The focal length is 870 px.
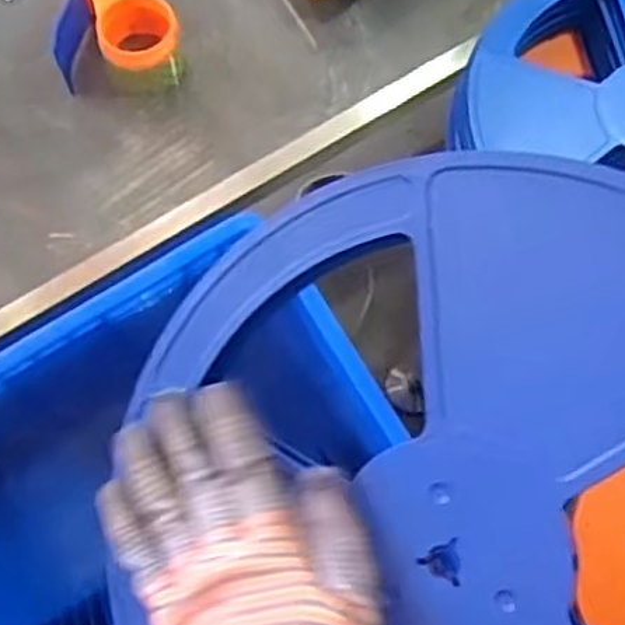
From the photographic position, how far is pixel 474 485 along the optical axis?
1.127ft

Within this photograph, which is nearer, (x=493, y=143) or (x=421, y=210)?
(x=421, y=210)

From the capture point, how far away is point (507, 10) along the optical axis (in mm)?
809

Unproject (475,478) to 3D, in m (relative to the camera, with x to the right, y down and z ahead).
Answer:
(0.065, 0.066, 0.344)

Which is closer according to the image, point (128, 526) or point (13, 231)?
point (128, 526)

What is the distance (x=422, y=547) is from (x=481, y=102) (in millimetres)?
510

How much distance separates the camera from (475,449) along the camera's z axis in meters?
0.345

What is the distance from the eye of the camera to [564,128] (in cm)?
76.4

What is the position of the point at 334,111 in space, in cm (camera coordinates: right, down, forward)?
(2.3, -21.1, 93.0)

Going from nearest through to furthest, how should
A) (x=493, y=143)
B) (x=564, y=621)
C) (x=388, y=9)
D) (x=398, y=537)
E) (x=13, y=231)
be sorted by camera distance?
1. (x=564, y=621)
2. (x=398, y=537)
3. (x=493, y=143)
4. (x=13, y=231)
5. (x=388, y=9)

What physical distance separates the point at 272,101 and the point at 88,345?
0.323 metres

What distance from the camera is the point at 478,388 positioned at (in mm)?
346

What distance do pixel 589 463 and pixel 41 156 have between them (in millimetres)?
732

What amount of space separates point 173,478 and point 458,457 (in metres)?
0.125

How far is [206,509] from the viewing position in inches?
14.52

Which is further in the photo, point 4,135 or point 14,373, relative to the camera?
point 4,135

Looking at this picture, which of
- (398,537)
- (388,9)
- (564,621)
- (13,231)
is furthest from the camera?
(388,9)

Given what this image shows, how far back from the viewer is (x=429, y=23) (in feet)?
3.244

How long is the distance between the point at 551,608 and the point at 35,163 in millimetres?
742

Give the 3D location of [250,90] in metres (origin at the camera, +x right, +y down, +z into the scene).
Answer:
(-0.066, -0.235, 0.938)

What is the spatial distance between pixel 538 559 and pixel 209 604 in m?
0.129

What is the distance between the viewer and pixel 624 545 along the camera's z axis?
714 millimetres

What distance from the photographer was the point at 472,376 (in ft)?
1.139
